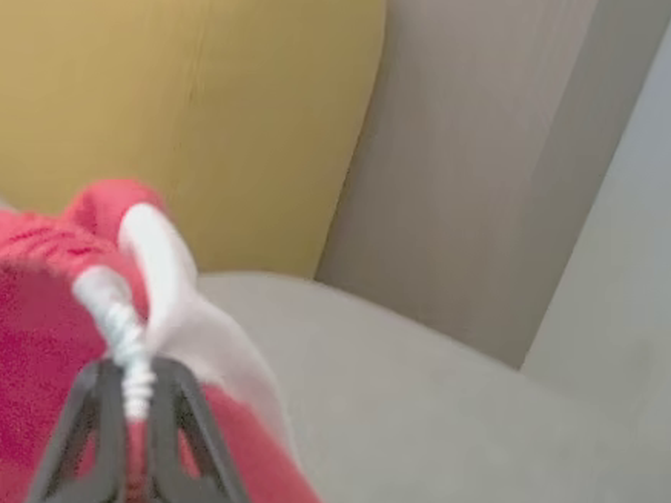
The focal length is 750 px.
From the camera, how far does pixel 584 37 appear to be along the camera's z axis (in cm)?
81.1

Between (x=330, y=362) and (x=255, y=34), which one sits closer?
(x=330, y=362)

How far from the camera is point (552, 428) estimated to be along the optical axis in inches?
19.48

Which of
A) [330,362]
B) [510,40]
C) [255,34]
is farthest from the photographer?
[510,40]

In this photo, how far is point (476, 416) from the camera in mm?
473

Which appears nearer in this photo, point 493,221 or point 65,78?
point 65,78

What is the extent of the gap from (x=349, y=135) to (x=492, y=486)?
21.49 inches

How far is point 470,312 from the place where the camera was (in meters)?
0.90

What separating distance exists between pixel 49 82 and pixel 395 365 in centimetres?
47.4

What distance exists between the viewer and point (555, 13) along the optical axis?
0.82 meters

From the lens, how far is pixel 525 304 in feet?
3.32

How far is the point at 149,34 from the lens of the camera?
676 mm

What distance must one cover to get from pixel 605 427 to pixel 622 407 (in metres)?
0.56

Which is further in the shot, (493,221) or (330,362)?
(493,221)

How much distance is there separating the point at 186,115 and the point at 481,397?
0.36m

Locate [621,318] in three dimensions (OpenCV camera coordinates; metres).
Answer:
(0.343, 0.087, 1.044)

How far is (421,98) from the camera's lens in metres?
0.90

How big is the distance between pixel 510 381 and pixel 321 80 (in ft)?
1.25

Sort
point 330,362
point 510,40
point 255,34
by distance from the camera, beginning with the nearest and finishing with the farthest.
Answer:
point 330,362 → point 255,34 → point 510,40

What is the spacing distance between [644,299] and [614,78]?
0.28m

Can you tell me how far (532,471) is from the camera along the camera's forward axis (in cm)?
42.7

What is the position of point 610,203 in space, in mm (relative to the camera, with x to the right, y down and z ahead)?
(324, -55, 1037)

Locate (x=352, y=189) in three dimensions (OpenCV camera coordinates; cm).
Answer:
(1.6, -7.4, 95.1)
